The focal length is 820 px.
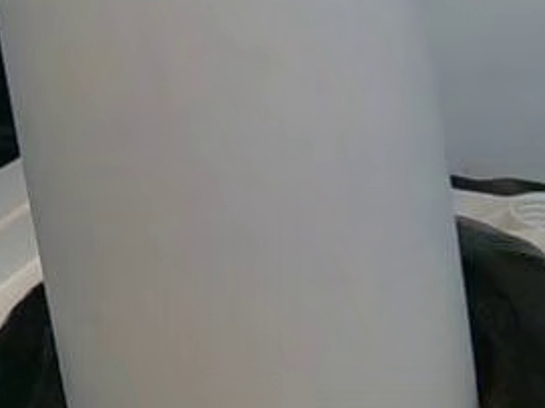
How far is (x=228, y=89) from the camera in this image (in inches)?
2.28

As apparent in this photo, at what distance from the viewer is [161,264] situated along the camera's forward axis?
2.35 inches

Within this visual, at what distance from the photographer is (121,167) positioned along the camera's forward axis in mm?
60

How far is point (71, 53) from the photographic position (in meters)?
0.060

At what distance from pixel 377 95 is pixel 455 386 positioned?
0.024 m

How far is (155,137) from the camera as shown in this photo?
59 mm

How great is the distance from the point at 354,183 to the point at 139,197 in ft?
0.052

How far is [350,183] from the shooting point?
61 mm

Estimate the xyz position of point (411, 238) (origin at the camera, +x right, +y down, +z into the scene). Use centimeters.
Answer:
(1.1, 0.3, 6.5)

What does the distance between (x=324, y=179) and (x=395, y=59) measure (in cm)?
1.1

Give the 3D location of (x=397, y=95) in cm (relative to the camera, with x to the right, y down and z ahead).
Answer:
(0.9, -0.8, 6.4)

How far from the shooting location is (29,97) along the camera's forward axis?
2.50 inches

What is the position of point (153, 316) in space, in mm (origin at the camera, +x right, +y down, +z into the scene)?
(-9, 8, 60)

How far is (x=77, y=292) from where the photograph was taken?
6.4 centimetres

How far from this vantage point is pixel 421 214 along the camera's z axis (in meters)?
0.066

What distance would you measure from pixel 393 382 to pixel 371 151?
0.017m
